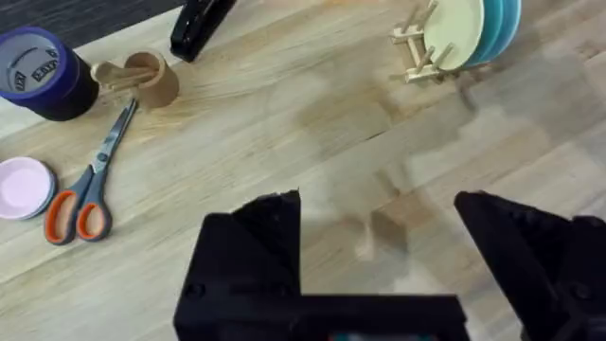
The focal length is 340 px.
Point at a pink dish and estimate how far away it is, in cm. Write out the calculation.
Location: (24, 185)
Endpoints: (28, 157), (28, 218)
Size in the image = 218 - 157 = 61 px
Physical size ≈ 7.8 cm
Distance = focal length * physical size / size in the image = 340 * 7.8 / 61 = 43.5 cm
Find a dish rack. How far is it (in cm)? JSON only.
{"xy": [417, 52], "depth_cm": 51.3}
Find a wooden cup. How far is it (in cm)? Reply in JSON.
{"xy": [149, 84], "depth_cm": 43.0}
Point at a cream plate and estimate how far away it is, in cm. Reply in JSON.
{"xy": [453, 33], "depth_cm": 44.8}
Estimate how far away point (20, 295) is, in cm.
41.9
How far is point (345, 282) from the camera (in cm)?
43.8
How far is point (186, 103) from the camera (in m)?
0.49
